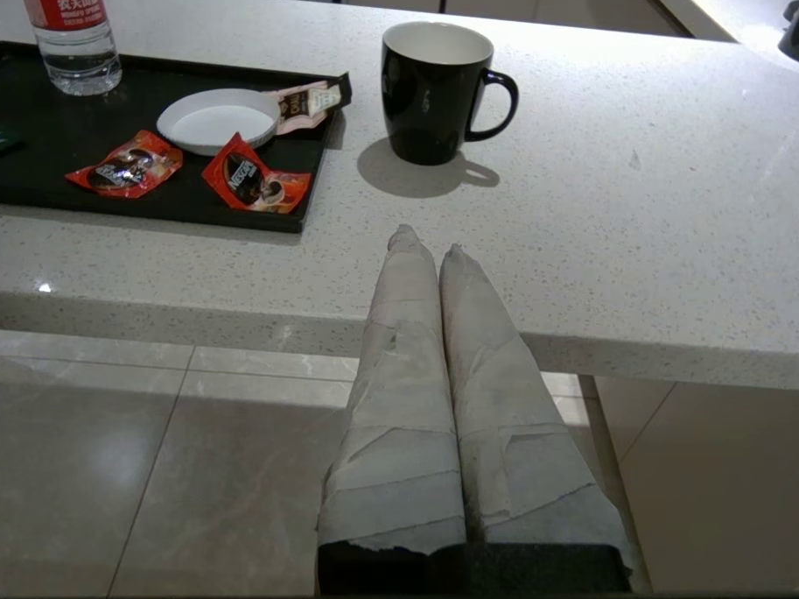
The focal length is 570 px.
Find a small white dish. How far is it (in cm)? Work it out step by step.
Pixel: (200, 120)
Endpoints: (160, 133), (279, 109)
Span in the image = √((279 - 160)² + (133 - 109)²) = 121 px
Physical span ≈ 9.6 cm
Depth = focal length · physical span / span in the image = 570 · 9.6 / 121 = 45.2 cm
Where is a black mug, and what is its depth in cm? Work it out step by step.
Pixel: (438, 74)
Endpoints: (450, 24), (450, 160)
Span in the image = 160 - 24 = 136 px
Physical span ≈ 10.2 cm
Depth = focal length · physical span / span in the image = 570 · 10.2 / 136 = 42.8 cm
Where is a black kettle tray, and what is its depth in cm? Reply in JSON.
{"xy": [73, 127], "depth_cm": 43.9}
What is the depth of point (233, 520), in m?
1.096
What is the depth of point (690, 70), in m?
0.632
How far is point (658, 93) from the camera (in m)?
0.587
